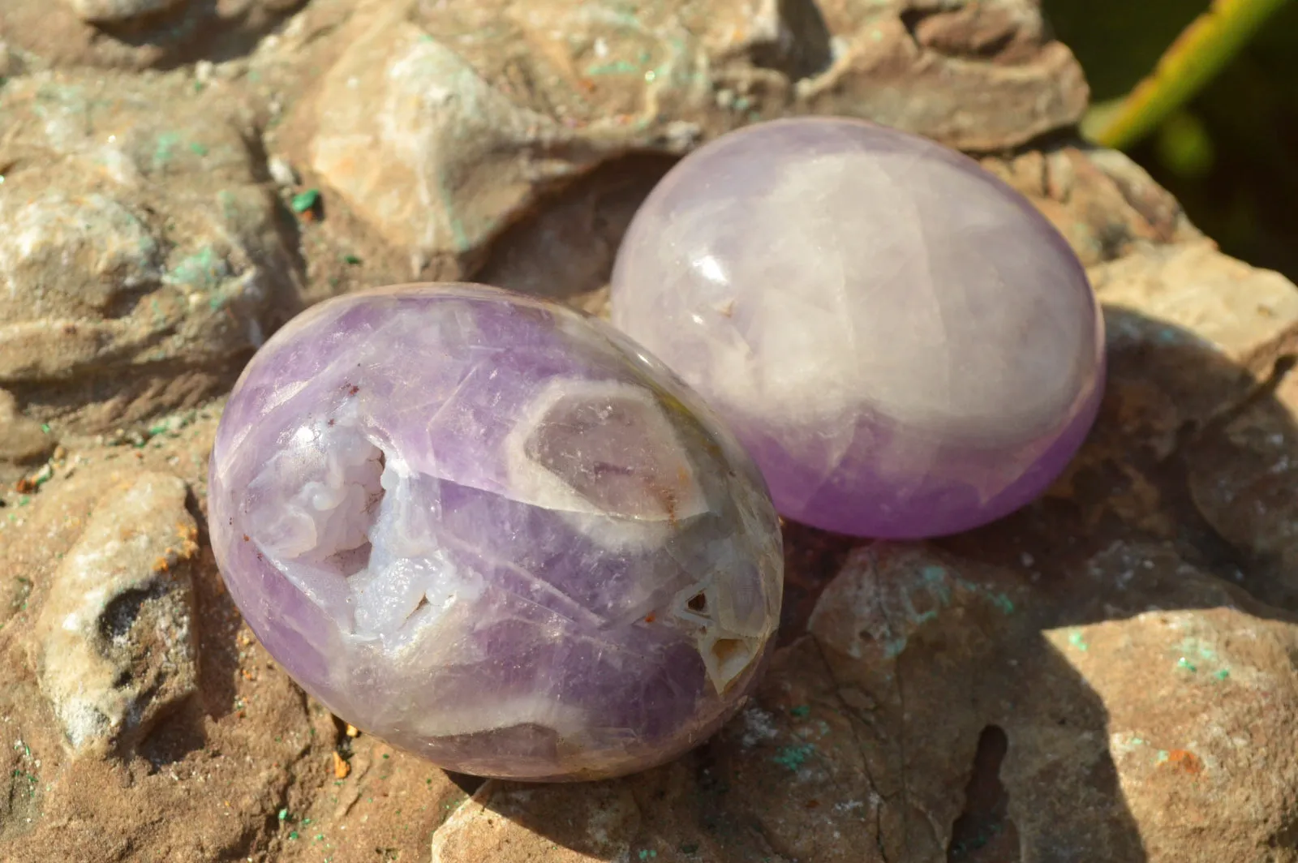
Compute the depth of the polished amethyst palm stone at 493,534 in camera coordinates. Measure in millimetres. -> 168 mm
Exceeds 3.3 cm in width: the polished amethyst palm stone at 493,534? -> Yes
